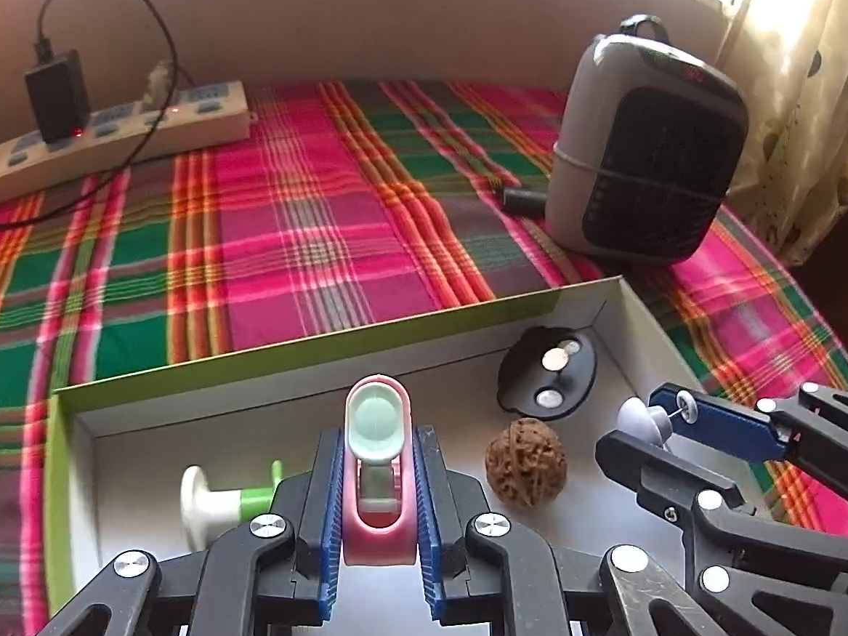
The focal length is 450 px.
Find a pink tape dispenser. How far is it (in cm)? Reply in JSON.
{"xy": [378, 504], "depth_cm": 10.0}
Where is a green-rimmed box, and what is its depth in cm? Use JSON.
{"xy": [120, 441], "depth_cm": 15.1}
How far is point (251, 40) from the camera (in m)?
0.35
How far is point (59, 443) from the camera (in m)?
0.12
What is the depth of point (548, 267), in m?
0.24
